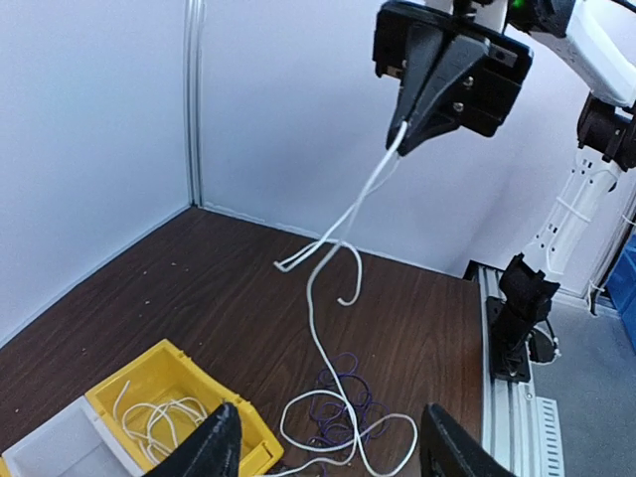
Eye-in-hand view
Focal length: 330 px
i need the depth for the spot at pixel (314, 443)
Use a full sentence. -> The z-distance from the camera to the spot at pixel (314, 443) is 341 mm.
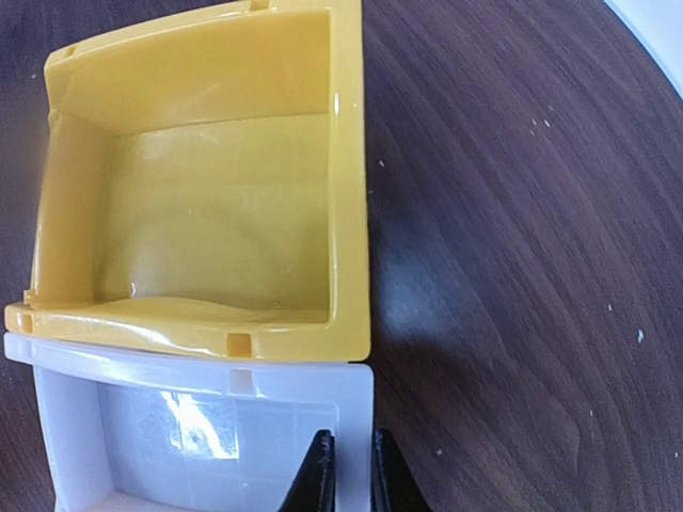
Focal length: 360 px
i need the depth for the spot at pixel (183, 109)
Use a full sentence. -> The z-distance from the camera to the spot at pixel (183, 109) is 164 mm.
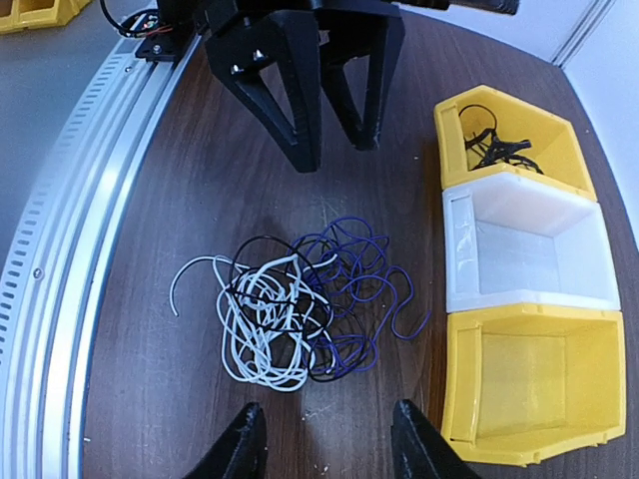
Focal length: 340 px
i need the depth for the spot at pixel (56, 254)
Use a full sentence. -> The z-distance from the camera to the spot at pixel (56, 254) is 250 mm.
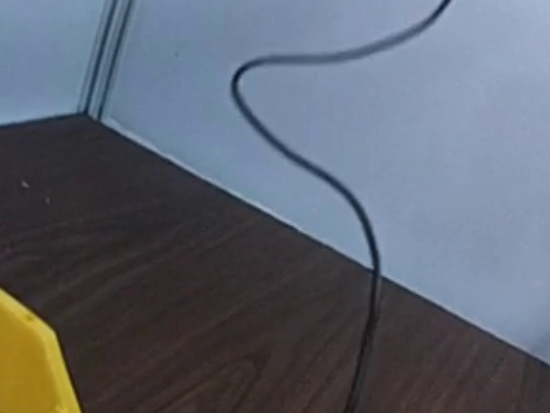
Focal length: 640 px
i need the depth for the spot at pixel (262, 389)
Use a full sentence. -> The z-distance from the camera to the spot at pixel (262, 389) is 452 mm.
